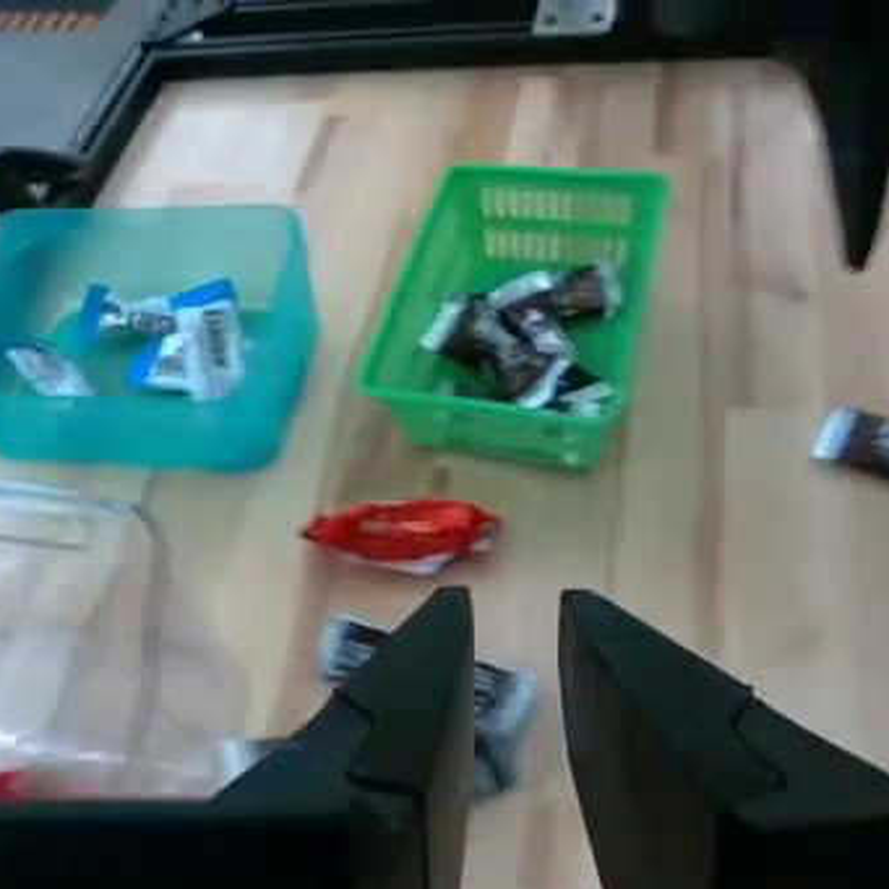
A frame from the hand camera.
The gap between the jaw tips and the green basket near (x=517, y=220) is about 36.7 cm.
